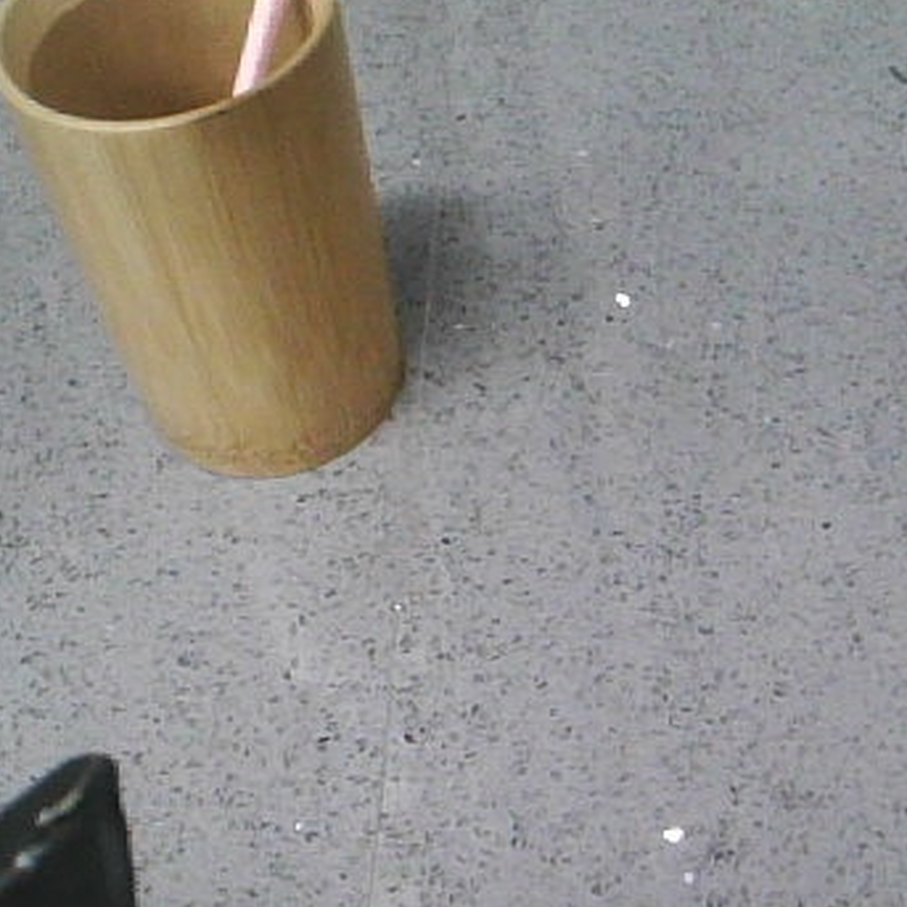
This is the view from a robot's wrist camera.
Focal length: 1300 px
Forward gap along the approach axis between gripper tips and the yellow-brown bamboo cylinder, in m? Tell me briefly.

That'd be 0.200 metres.

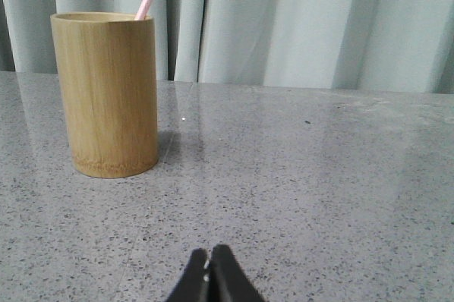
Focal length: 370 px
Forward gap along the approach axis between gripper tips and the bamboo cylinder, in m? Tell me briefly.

That'd be 0.198 metres.

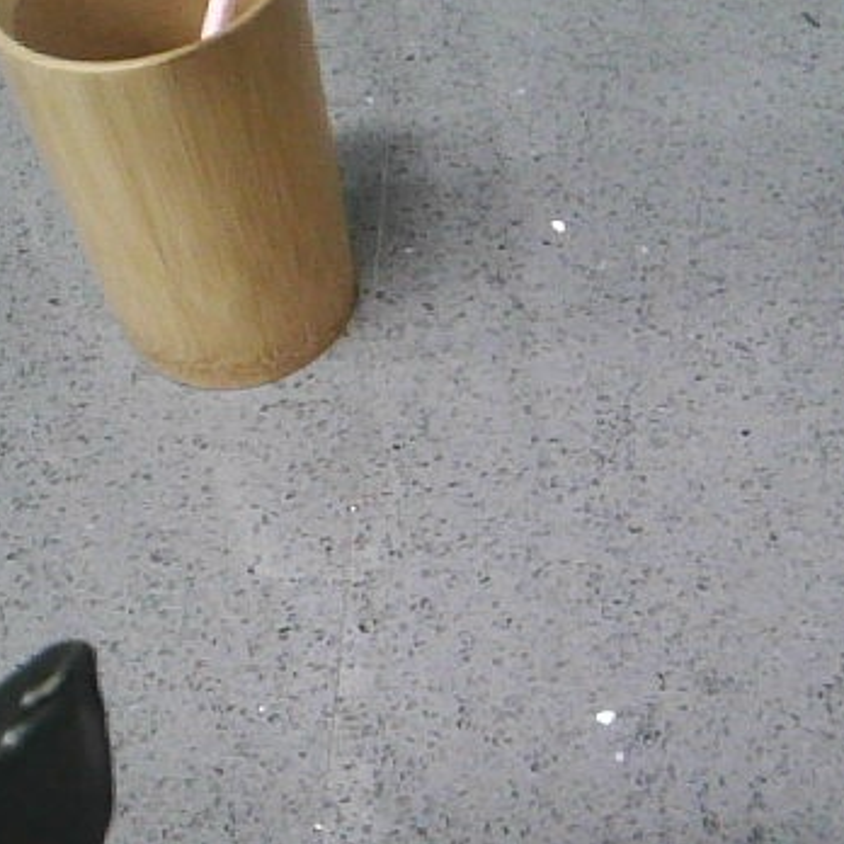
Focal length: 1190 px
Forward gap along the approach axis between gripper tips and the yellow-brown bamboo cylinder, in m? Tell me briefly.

That'd be 0.202 metres.

